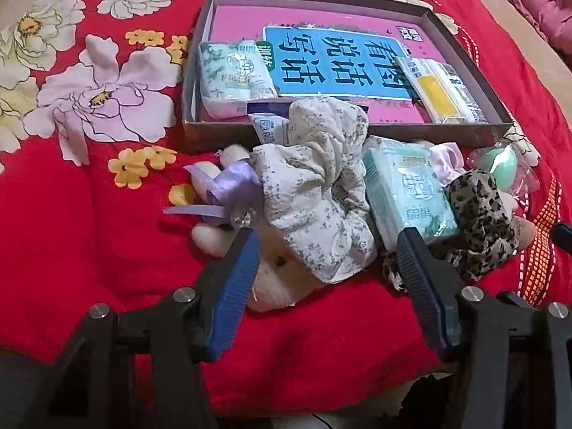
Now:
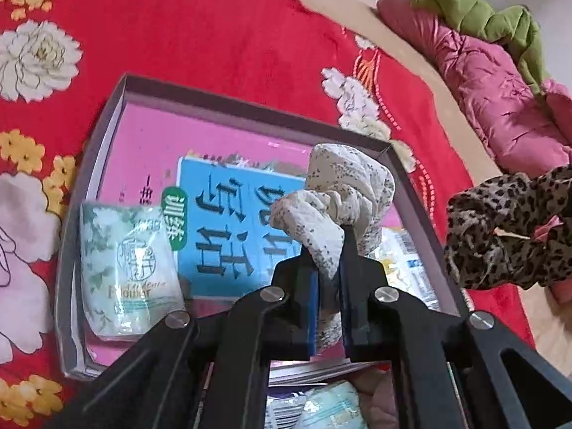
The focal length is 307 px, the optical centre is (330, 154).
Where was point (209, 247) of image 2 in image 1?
[291, 68]
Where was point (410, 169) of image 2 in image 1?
[454, 32]
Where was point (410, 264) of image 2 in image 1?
[452, 81]
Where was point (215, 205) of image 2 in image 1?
[293, 48]
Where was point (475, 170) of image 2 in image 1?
[525, 45]
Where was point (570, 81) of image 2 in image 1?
out of view
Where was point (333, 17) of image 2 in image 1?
out of view
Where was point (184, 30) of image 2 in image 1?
out of view
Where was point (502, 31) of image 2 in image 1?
out of view
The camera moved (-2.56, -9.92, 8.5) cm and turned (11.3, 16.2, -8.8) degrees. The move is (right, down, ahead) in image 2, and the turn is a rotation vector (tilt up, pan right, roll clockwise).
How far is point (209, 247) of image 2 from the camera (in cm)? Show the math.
Same point in image 1: (291, 68)
Lens distortion: too large to triangulate
Depth ≈ 18.7 cm
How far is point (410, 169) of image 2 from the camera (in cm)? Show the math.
Same point in image 1: (454, 32)
Lens distortion: too large to triangulate
Depth ≈ 40.8 cm
